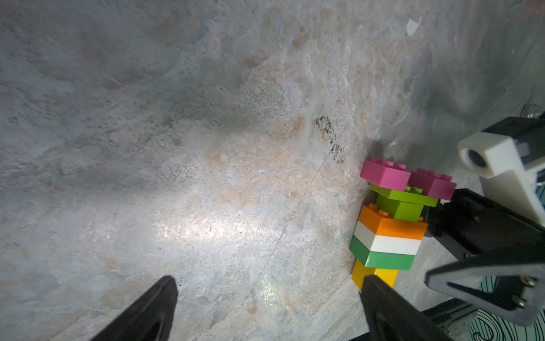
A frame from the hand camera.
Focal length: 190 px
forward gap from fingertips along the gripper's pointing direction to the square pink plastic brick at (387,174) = 4.4 in
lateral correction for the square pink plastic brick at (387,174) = Right
